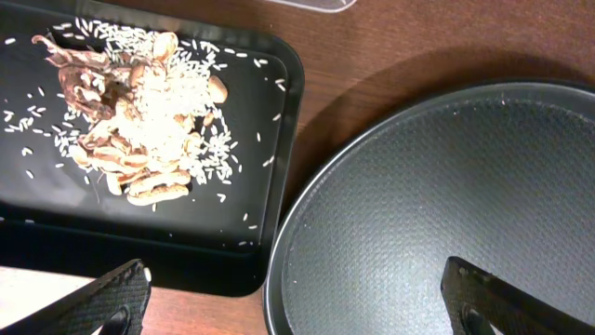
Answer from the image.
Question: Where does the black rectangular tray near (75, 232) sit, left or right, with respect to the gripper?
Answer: Left

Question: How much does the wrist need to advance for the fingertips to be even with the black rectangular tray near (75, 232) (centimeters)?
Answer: About 13.1 centimeters

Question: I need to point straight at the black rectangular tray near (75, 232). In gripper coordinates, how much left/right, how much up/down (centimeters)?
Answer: Left: 18.6 centimeters / down: 8.6 centimeters

